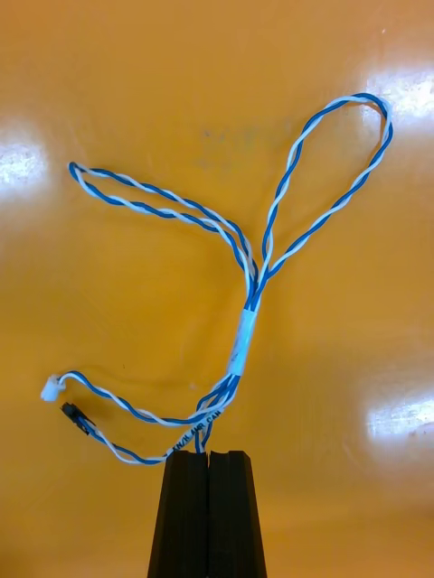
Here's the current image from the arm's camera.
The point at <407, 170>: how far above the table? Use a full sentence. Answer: Measured up from the table, the point at <407, 170> is at 0.0 cm.
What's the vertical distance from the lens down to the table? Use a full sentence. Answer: The camera is 11.7 cm above the table.
